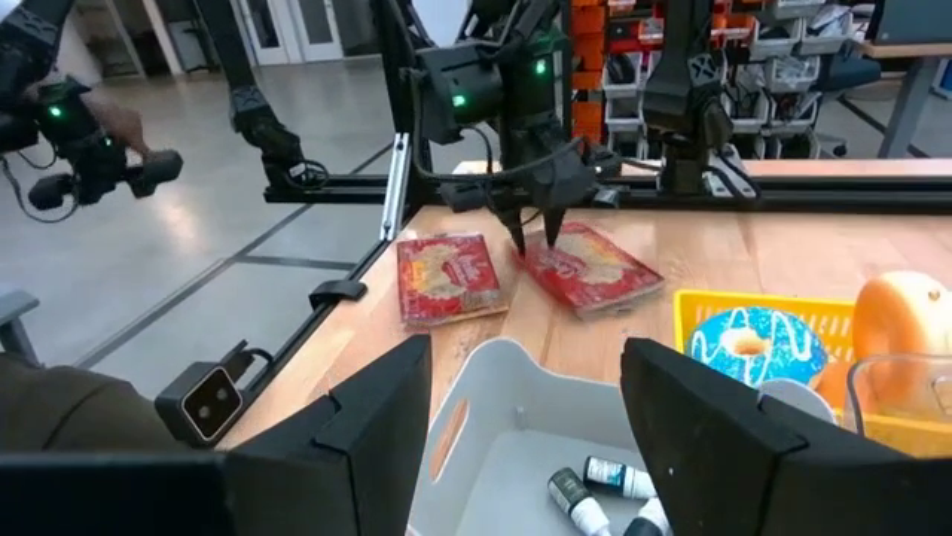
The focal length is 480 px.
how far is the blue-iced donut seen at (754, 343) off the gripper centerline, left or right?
17.1 centimeters to the right
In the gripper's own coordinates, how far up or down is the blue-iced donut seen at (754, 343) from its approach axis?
9.9 centimeters down
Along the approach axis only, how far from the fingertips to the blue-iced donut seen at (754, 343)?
18.1 centimeters
